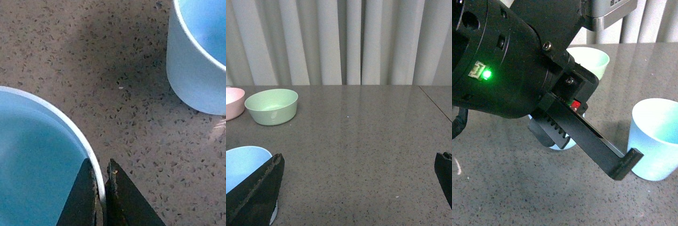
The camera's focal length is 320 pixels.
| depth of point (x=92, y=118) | 20.2cm |
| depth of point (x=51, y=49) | 21.3cm |
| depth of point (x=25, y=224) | 16.4cm |
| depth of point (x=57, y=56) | 21.1cm |
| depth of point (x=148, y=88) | 20.7cm |
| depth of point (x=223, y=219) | 18.9cm |
